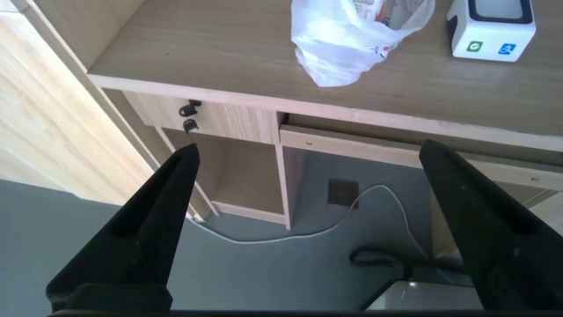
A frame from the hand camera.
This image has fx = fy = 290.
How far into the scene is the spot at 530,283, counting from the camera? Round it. It's 3 inches away.
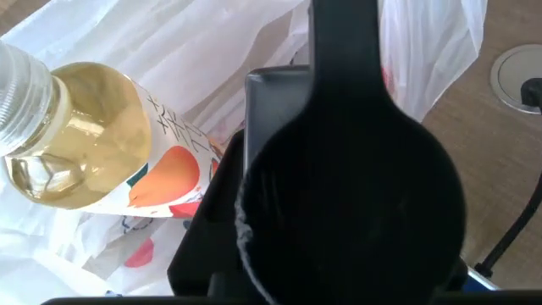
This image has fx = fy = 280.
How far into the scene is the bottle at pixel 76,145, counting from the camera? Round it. It's 4 inches away.
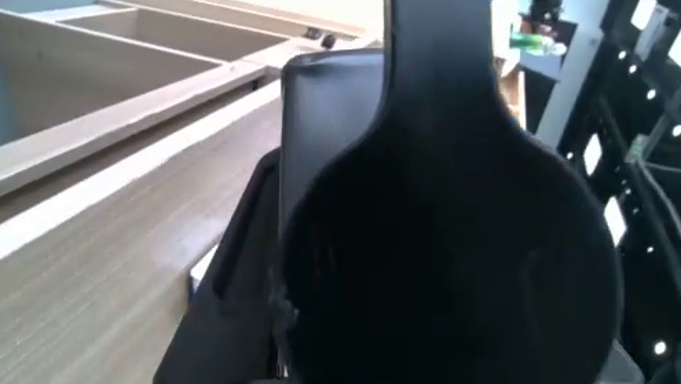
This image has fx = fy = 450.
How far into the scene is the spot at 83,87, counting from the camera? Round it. It's 34 inches away.
